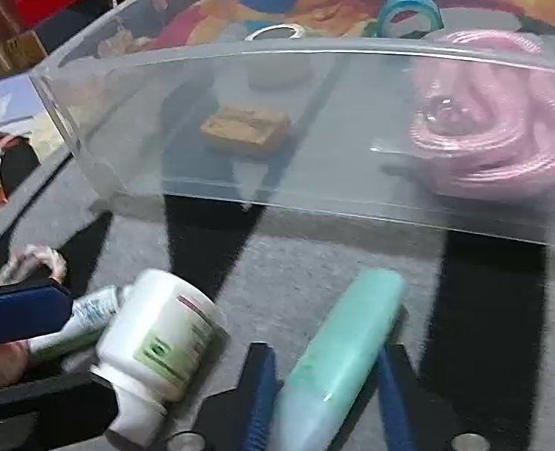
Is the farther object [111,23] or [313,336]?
[111,23]

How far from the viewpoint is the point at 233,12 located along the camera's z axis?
0.284 meters

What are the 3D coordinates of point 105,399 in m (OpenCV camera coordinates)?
(-0.042, 0.040, 0.096)

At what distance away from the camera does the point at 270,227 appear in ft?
0.578

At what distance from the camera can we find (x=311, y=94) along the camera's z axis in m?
0.133

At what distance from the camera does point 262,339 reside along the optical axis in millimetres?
143

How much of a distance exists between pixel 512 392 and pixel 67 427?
11.7 centimetres

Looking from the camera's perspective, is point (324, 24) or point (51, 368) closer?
point (51, 368)

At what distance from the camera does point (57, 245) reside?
8.08 inches

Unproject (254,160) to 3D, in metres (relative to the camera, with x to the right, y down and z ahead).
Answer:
(-0.009, -0.024, 0.166)

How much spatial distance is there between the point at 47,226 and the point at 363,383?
181 millimetres

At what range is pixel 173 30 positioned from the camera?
0.242 meters

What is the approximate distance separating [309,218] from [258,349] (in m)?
0.072

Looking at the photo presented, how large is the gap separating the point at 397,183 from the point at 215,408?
0.311ft

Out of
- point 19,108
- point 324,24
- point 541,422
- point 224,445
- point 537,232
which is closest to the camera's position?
point 224,445

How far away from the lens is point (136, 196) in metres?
0.213

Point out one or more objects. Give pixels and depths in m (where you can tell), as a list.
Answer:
- pink coiled cord (508, 144)
- clear bin (479, 202)
- small brown block (245, 127): 0.153 m
- mint tube (339, 378): 0.111 m

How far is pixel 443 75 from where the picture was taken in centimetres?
11.0
